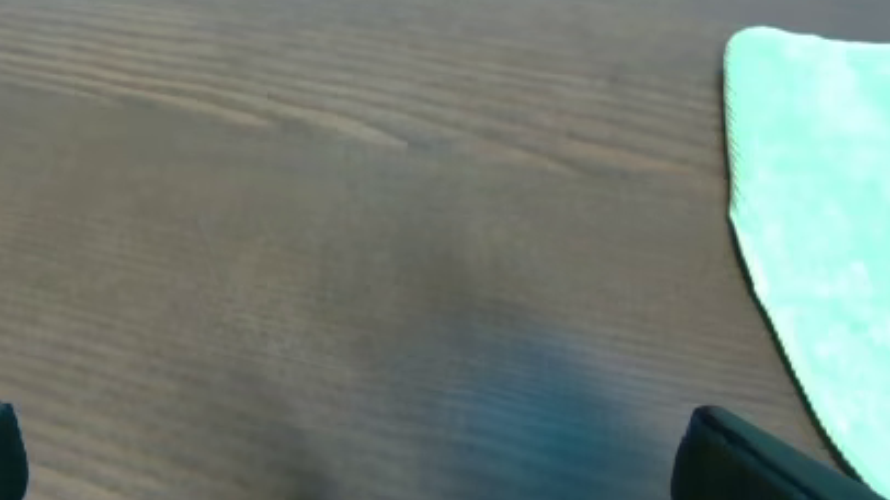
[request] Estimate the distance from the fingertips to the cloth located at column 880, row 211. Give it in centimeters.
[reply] About 30.2 centimeters.
